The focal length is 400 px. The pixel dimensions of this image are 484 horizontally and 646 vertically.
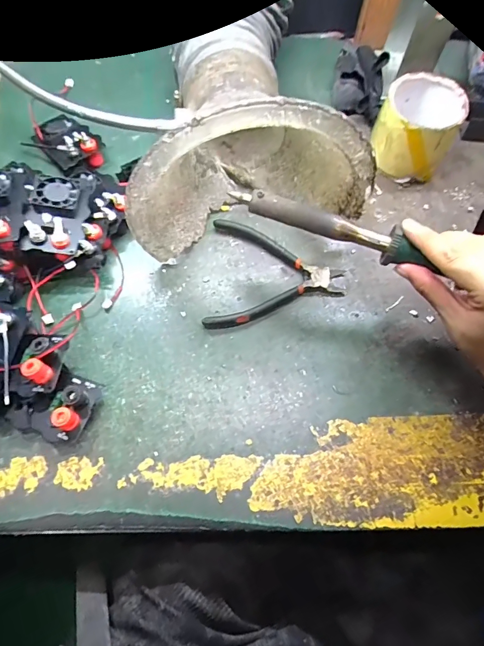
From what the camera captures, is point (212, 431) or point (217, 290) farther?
point (217, 290)

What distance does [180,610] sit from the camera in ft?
1.070

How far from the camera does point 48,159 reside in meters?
0.453

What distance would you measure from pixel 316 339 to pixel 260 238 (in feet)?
0.392

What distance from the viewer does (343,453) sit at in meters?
0.344

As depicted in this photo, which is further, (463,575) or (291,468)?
(463,575)

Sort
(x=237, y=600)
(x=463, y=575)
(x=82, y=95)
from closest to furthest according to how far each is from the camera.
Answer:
(x=237, y=600), (x=463, y=575), (x=82, y=95)

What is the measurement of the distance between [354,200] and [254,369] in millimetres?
182

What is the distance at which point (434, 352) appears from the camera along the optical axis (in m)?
0.378

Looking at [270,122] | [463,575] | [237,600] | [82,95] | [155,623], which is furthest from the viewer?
[82,95]

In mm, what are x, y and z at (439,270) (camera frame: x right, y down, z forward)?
(148, -39, 296)

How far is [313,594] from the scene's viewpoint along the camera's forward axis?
1.340ft

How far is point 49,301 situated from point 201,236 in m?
0.167

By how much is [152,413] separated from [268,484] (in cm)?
11.9

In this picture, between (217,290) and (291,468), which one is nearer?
(291,468)

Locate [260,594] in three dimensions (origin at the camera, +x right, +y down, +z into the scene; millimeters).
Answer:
(18, 257, 374)

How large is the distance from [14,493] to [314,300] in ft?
1.044

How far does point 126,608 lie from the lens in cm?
33.5

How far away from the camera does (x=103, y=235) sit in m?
0.399

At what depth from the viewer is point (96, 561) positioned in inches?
14.62

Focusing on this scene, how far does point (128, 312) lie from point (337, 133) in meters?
0.245

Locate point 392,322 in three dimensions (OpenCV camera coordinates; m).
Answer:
(0.148, -0.001, 0.389)

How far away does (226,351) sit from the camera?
37.7 centimetres
